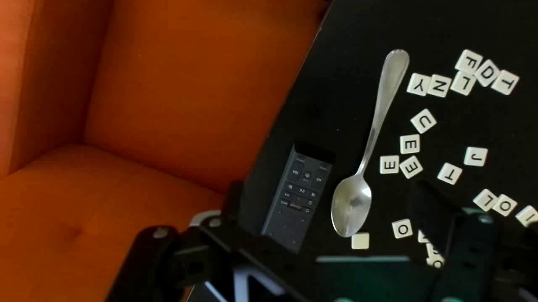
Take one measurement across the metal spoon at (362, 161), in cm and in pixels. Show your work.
Real size ≈ 19.6 cm
Opposite edges: (342, 236), (392, 51)
Apparent size = √((392 − 342)² + (236 − 51)²) = 192 px
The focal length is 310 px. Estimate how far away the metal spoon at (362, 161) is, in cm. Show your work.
Depth = focal length × real size ÷ apparent size = 310 × 19.6 ÷ 192 = 31.6 cm
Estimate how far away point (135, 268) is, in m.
0.090
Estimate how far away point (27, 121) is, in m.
0.620
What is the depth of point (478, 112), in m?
0.310
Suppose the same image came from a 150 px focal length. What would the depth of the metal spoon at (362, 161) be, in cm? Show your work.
Depth = focal length × real size ÷ apparent size = 150 × 19.6 ÷ 192 = 15.3 cm
